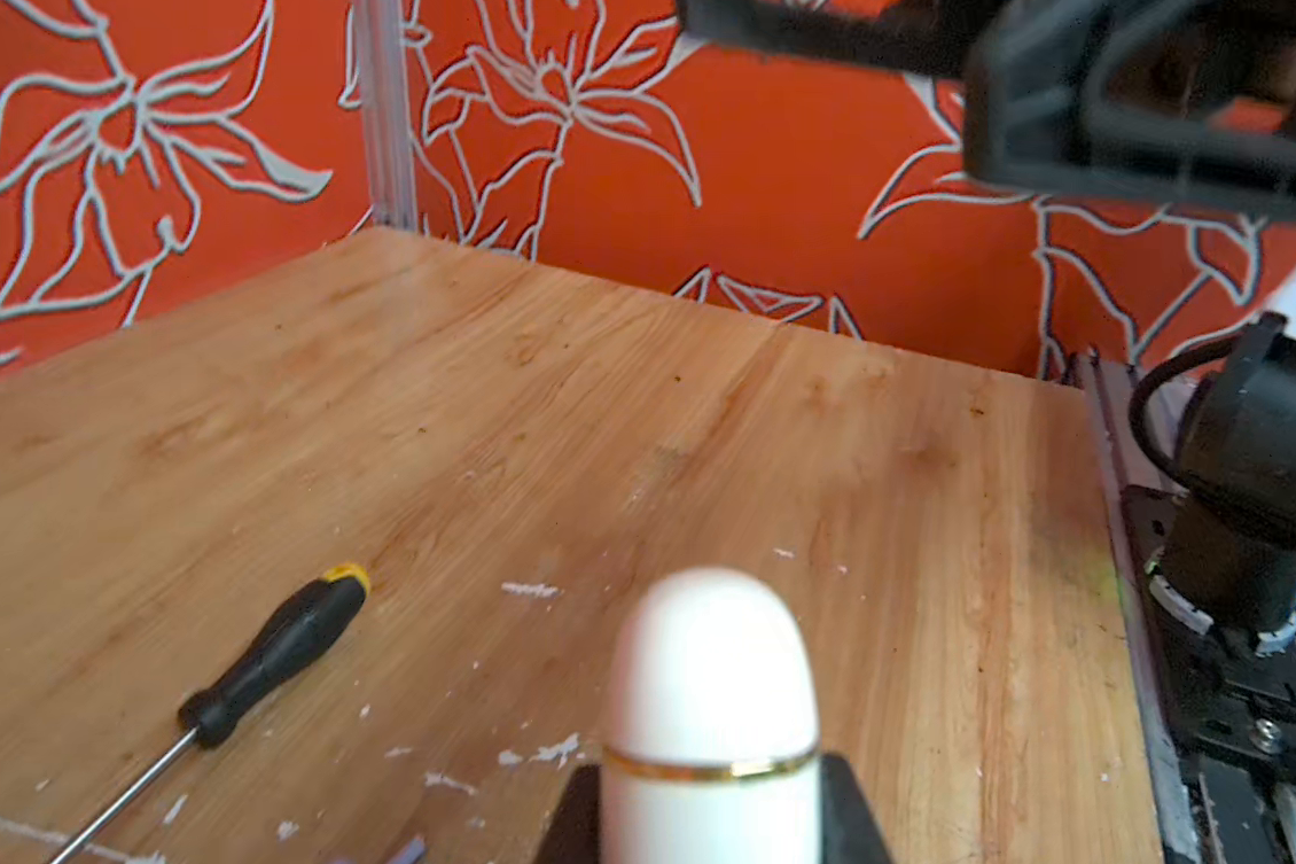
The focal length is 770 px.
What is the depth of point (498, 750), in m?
0.316
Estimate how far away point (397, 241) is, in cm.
79.4
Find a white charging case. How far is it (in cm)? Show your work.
Position in the image: (709, 652)
Endpoints: (601, 820), (821, 820)
Apparent span = 821 − 601 = 220 px
Physical span ≈ 2.0 cm
Depth = focal length × physical span / apparent span = 770 × 2.0 / 220 = 7.0 cm
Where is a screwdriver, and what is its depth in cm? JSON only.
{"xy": [275, 663], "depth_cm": 32.3}
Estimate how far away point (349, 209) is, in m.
0.836
